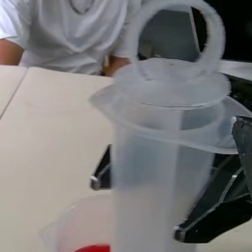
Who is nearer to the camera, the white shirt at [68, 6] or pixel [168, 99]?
pixel [168, 99]
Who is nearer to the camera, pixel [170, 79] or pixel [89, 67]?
pixel [170, 79]
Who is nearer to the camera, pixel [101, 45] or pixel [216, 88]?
pixel [216, 88]
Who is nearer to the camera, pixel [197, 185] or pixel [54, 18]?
pixel [197, 185]
